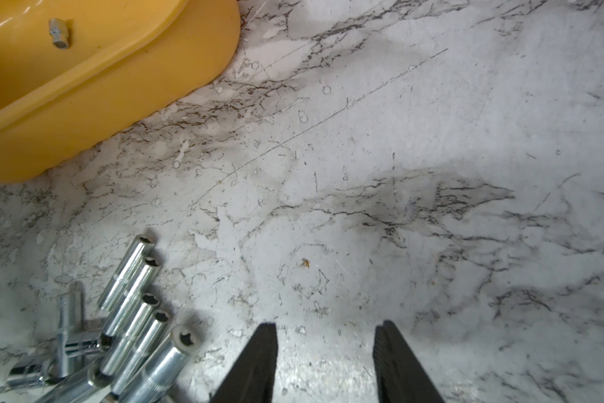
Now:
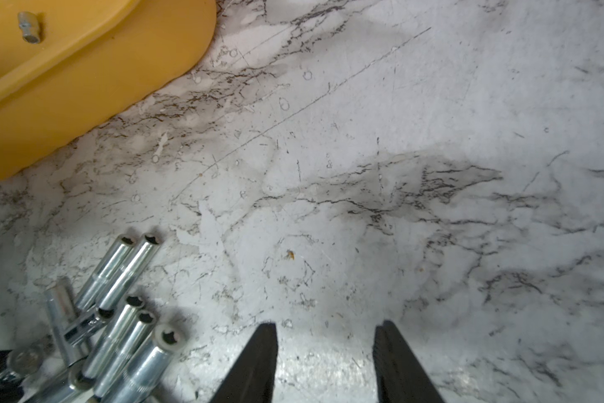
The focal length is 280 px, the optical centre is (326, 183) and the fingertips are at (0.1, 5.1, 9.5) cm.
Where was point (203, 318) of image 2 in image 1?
[218, 321]
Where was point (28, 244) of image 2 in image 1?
[50, 242]
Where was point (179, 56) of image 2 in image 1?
[204, 68]
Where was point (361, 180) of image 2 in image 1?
[376, 193]
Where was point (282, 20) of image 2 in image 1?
[303, 36]
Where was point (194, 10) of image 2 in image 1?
[221, 25]
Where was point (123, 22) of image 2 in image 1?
[158, 38]
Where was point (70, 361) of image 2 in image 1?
[88, 358]
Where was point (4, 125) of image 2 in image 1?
[36, 129]
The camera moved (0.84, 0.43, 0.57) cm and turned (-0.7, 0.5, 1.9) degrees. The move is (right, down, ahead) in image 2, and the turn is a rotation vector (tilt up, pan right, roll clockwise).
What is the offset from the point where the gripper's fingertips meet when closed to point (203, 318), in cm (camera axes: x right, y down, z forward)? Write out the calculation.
In image 1: (218, 321)
Lens distortion: small
Without the rotation = (218, 321) rotated by (0.7, -0.5, -1.9) degrees = (220, 321)
Shift in x = 220 − 203 = 17 px
Pixels from centre = 220 − 326 = -106 px
Depth = (focal length × move right − pixels from centre × move ahead) ÷ shift = (280 × 0.84 − (-106) × 0.57) ÷ 17 = (235.2 − (-60.42)) ÷ 17 = 295.62 ÷ 17 = 17.4 cm
Right of the camera ≈ -7.7 cm
Down from the camera ≈ 7.9 cm
Offset = (right, down, depth) − fingertips = (-7.7, 7.9, 17.4) − (0.1, 5.1, 9.5) = (-7.8, 2.8, 7.9) cm
Between the fingers? no
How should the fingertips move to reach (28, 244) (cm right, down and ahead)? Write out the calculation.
In image 1: (50, 242)
Lens distortion: small
Without the rotation = (50, 242) rotated by (0.7, -0.5, -1.9) degrees = (48, 248)
Shift in x = 48 − 28 = 20 px
Pixels from centre = 48 − 326 = -278 px
Depth = (focal length × move right − pixels from centre × move ahead) ÷ shift = (280 × 0.84 − (-278) × 0.57) ÷ 20 = (235.2 − (-158.46)) ÷ 20 = 393.66 ÷ 20 = 19.7 cm
Right of the camera ≈ -21.1 cm
Down from the camera ≈ 4.0 cm
Offset = (right, down, depth) − fingertips = (-21.1, 4.0, 19.7) − (0.1, 5.1, 9.5) = (-21.2, -1.1, 10.2) cm
Between the fingers? no
